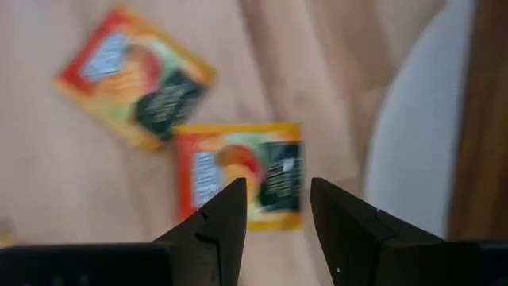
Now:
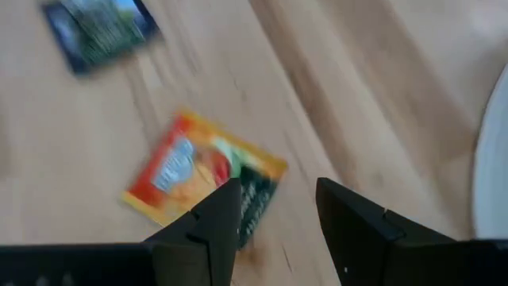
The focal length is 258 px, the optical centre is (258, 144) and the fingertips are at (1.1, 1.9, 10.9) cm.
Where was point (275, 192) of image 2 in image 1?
[203, 97]
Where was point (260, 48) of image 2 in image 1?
out of view
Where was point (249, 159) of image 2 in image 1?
[183, 63]
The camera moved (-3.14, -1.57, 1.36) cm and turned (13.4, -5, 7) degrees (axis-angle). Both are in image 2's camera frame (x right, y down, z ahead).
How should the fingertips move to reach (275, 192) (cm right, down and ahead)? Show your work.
Match in image 1: (203, 97)
Lens distortion: small
Corrected for the turn = (203, 97) rotated by (-13.4, 5, -7) degrees = (225, 163)
Parallax in x = 225 − 275 = -50 px
Pixels from centre = 225 − 258 = -33 px
Depth = (focal length × move right − pixels from centre × move ahead) ÷ parallax = (258 × (-3.14) − (-33) × 1.36) ÷ (-50) = (-810.12 − (-44.88)) ÷ (-50) = -765.24 ÷ (-50) = 15.3 cm
Right of the camera = (x − centre x) × depth ÷ focal length = (275 − 258) × 15.3 ÷ 258 = 1.0 cm
Down from the camera = (y − centre y) × depth ÷ focal length = (192 − 144) × 15.3 ÷ 258 = 2.8 cm
Offset = (right, down, depth) − fingertips = (1.0, 2.8, 15.3) − (1.1, 1.9, 10.9) = (-0.1, 0.9, 4.4) cm
Would the fingertips close on that exact spot? no
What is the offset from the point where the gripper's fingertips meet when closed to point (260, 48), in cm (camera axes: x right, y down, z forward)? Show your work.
Match in image 1: out of view, so can't triangulate
Estimated depth ≈ 18.1 cm
Right of the camera = (x − centre x) × depth ÷ focal length = (260 − 258) × 18.1 ÷ 258 = 0.1 cm
Down from the camera = (y − centre y) × depth ÷ focal length = (48 − 144) × 18.1 ÷ 258 = -6.7 cm
Offset = (right, down, depth) − fingertips = (0.1, -6.7, 18.1) − (1.1, 1.9, 10.9) = (-1.0, -8.6, 7.2) cm
Would the fingertips close on that exact spot? no
